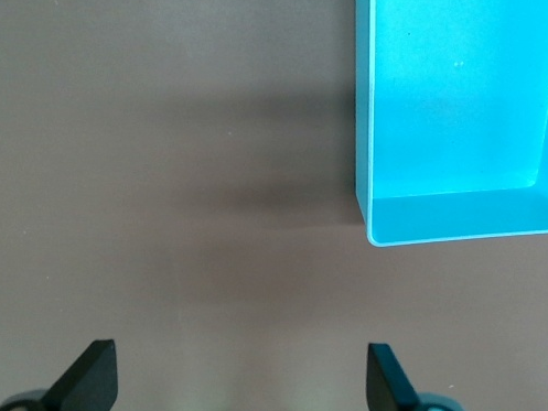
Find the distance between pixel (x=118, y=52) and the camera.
44.4 cm
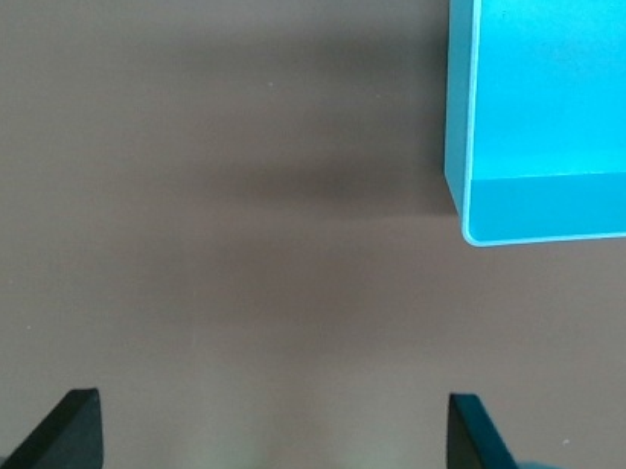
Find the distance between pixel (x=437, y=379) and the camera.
60.4 cm
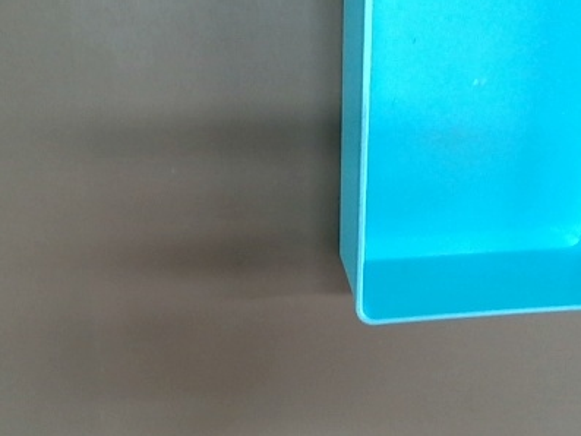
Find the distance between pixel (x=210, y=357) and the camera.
53.3 cm
